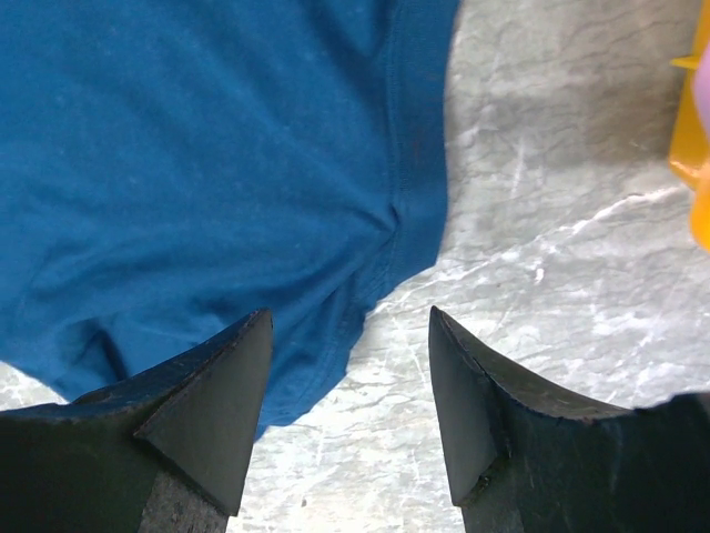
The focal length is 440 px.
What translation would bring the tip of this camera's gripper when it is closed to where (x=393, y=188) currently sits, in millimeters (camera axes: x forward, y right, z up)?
(52, 19, 54)

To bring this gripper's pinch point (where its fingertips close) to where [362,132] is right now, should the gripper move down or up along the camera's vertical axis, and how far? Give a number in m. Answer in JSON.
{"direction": "up", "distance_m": 0.075}

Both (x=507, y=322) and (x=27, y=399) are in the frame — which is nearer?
(x=507, y=322)

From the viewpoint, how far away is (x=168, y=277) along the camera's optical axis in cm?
24.5

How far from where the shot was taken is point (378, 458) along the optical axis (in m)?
0.318

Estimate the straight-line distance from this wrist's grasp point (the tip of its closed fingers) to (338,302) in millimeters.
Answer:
82

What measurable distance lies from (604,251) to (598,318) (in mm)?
42

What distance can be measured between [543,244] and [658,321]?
0.271 ft

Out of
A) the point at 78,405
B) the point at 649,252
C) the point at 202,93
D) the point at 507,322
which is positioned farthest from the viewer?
the point at 507,322

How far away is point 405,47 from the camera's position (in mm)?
178

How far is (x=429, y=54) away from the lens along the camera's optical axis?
0.591 ft

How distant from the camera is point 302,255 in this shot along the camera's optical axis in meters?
0.231

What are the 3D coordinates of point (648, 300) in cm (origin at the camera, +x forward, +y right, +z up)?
(23.0, 15.2, -1.9)

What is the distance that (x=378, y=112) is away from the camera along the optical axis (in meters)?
0.185

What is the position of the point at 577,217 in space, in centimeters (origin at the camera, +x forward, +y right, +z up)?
(21.1, 10.4, 2.3)

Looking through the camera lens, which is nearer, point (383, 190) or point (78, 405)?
point (78, 405)

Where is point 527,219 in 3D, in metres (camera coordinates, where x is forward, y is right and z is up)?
(0.215, 0.081, 0.022)

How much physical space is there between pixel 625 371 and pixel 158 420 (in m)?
0.267

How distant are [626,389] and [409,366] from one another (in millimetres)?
131

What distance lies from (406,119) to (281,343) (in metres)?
0.139

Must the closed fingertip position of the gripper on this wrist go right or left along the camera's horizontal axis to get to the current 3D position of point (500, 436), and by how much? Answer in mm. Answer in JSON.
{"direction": "right", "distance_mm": 27}

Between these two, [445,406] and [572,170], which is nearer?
[445,406]

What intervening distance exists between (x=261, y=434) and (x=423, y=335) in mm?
145

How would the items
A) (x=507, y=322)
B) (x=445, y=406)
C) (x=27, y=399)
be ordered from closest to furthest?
1. (x=445, y=406)
2. (x=507, y=322)
3. (x=27, y=399)

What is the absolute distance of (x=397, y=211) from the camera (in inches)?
8.24

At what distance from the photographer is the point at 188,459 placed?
0.262 ft

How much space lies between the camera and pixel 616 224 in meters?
0.211
